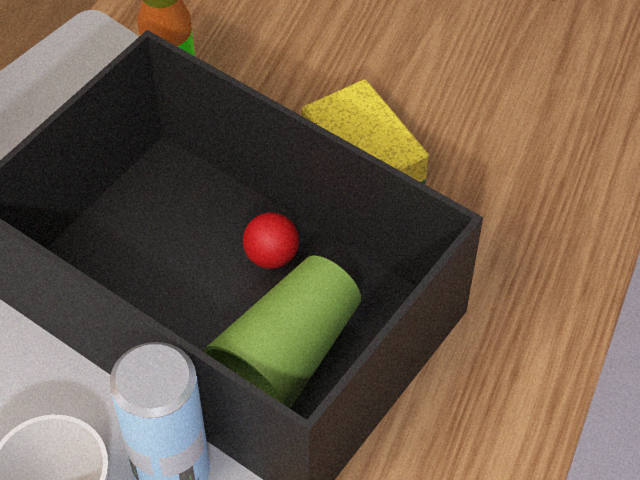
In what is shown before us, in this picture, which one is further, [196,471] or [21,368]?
[21,368]

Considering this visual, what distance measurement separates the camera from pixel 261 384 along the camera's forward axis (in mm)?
931

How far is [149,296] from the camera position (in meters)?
0.980

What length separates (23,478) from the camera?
2.823 feet

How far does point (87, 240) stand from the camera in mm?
1011

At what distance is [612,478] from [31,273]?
2.971 ft

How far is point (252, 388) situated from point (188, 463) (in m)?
0.081

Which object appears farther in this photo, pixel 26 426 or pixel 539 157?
pixel 539 157

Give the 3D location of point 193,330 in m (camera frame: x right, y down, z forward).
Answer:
(-0.094, 0.067, 0.963)

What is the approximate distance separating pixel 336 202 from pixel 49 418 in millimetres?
272

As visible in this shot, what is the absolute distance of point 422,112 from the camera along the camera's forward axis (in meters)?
1.092

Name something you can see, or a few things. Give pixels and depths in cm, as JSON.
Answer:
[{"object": "ball", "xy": [270, 240], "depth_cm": 96.3}, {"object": "cup", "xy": [289, 329], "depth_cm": 88.5}]

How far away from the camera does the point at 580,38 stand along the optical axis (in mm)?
1143

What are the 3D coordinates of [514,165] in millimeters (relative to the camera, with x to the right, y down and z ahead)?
(159, -61, 1059)

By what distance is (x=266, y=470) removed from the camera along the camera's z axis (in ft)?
2.884

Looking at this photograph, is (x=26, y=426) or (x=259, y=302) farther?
(x=259, y=302)

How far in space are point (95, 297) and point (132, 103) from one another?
21.0 centimetres

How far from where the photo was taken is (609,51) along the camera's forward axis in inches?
44.65
